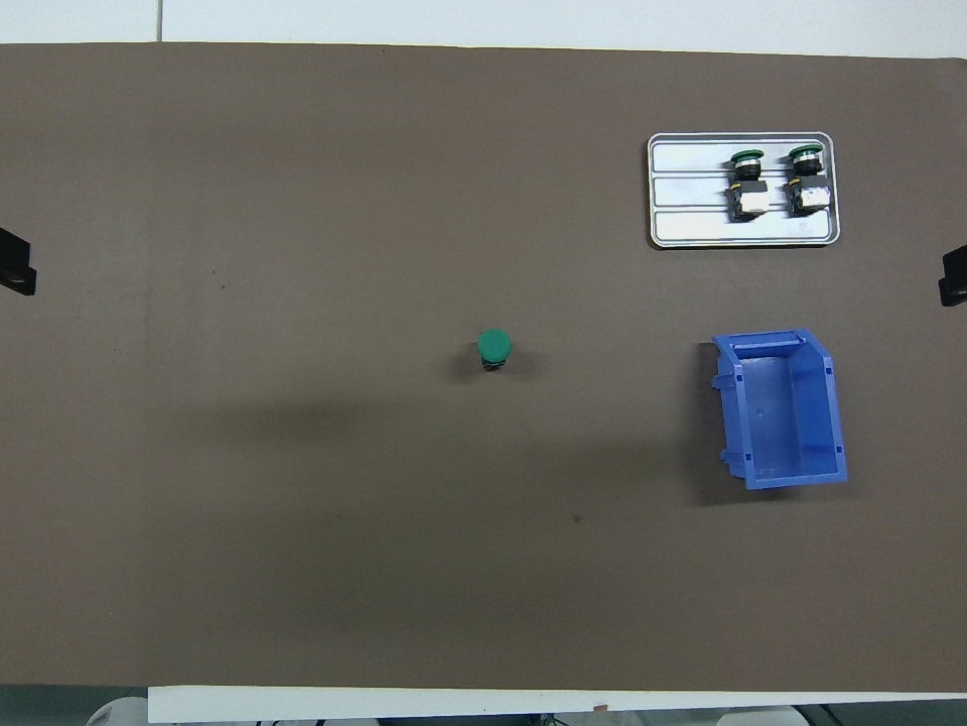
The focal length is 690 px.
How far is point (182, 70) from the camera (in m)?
0.880
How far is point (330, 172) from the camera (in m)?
0.879
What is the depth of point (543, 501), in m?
0.840
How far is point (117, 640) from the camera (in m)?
0.812
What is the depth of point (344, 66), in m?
0.882
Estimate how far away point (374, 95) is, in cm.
88.4
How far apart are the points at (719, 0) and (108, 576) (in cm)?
104.9
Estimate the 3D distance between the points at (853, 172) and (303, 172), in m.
0.702
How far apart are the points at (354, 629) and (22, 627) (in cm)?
39.0
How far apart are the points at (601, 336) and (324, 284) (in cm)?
35.1
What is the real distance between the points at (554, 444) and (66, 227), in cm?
66.4
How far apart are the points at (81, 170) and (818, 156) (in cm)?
93.1
